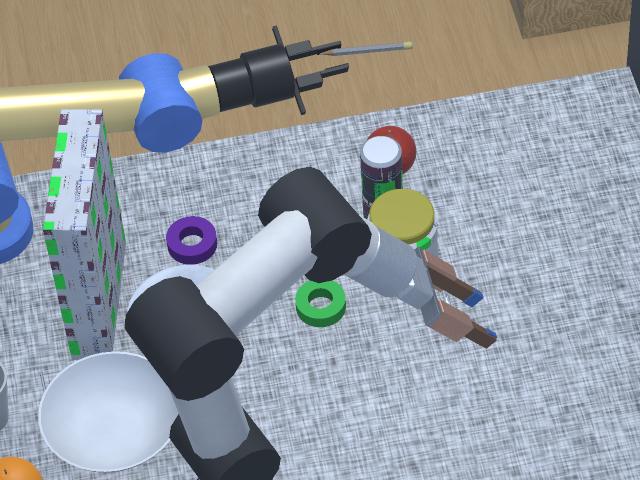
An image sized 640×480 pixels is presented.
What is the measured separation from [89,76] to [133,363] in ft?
4.774

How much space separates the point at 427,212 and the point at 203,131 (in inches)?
51.42

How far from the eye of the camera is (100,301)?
2.922m

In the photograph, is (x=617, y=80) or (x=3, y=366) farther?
(x=617, y=80)

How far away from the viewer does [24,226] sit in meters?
3.114

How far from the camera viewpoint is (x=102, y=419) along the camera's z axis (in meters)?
2.958

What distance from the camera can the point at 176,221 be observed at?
3127 millimetres

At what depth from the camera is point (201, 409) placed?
102.32 inches

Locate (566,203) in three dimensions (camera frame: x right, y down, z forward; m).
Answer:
(0.324, -0.048, 3.140)

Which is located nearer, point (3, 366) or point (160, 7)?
point (3, 366)

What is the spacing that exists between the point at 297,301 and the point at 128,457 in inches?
11.90

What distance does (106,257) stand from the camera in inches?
116.77

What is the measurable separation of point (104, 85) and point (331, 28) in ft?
4.658

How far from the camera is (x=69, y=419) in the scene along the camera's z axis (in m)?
2.953

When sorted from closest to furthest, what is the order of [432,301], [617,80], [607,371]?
[432,301], [607,371], [617,80]

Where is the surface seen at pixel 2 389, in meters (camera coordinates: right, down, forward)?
(-0.385, 0.181, 2.894)

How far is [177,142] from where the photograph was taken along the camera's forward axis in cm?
305.3
